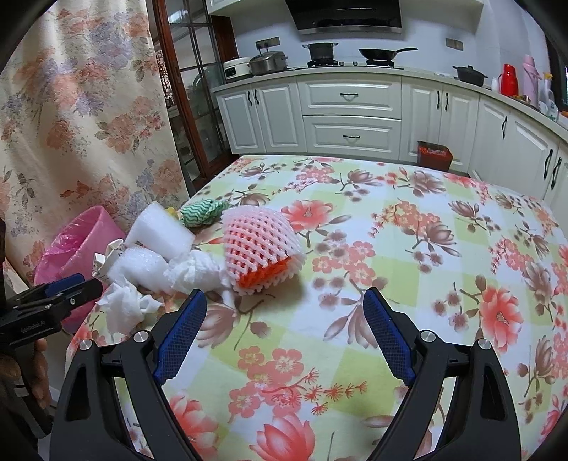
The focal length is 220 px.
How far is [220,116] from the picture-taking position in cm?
195.5

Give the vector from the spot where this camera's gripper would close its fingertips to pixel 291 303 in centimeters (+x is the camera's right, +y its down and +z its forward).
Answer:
(0.5, 3.2, 8.1)

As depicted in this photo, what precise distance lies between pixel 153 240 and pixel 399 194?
1.186ft

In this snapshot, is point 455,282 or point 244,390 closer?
point 244,390

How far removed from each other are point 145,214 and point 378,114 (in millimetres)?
1528

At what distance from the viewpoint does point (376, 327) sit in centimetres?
9.3

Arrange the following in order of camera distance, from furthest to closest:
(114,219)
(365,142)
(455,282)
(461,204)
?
(365,142), (114,219), (461,204), (455,282)

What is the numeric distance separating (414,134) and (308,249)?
149.3 cm

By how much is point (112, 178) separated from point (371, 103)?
1.504m

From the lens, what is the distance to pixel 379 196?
0.314 metres

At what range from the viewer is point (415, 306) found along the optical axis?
0.178 meters

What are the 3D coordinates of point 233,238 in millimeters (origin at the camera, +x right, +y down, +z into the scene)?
(-51, 4, 215)

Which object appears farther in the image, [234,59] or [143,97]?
[234,59]

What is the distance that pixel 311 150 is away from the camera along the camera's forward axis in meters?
1.667

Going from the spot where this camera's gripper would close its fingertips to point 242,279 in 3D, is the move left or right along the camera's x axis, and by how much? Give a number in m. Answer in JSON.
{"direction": "left", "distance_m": 0.041}

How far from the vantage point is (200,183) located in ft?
6.121

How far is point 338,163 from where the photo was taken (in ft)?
1.350

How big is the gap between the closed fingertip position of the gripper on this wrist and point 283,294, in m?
0.094

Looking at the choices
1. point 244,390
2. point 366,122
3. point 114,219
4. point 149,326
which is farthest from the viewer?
point 366,122

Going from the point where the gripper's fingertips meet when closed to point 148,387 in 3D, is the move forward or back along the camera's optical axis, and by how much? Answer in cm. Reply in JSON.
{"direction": "back", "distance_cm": 8.5}

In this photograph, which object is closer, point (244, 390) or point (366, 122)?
point (244, 390)

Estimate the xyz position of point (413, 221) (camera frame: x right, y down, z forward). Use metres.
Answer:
(0.174, -0.018, 0.263)

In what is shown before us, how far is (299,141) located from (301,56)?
0.908 meters

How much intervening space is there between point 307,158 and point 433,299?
1.219 feet

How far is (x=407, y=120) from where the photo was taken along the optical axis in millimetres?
1186

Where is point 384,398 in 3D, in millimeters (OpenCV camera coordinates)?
(79, 131, 125)

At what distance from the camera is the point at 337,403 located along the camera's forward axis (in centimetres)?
13.2
